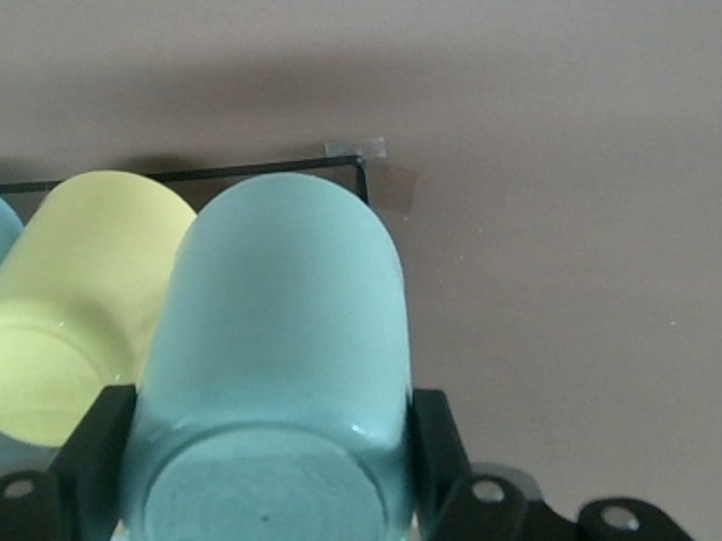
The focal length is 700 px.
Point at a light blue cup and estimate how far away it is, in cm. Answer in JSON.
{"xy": [266, 467], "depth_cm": 12.6}
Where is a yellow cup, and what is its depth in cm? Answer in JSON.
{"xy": [60, 326], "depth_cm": 21.5}
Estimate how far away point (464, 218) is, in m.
0.36
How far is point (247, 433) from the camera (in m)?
0.12
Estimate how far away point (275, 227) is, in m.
0.18
